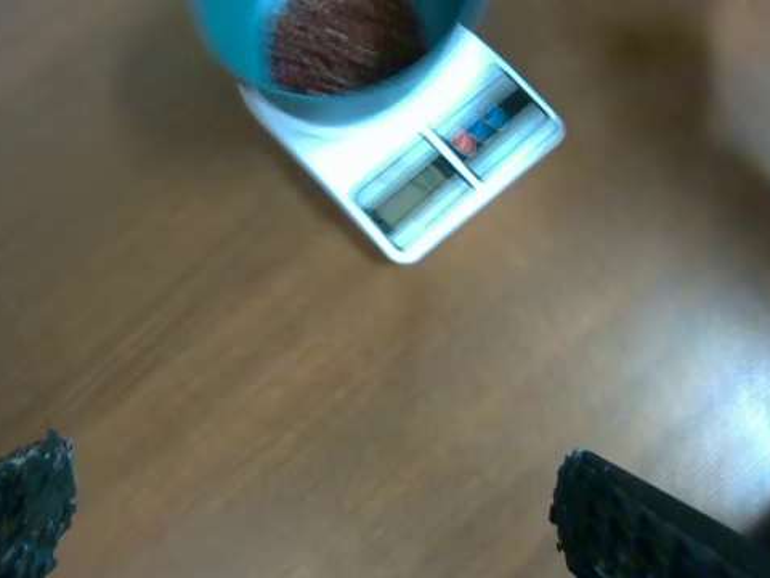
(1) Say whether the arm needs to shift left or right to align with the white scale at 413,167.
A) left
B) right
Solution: B
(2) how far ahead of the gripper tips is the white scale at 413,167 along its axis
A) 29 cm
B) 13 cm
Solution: A
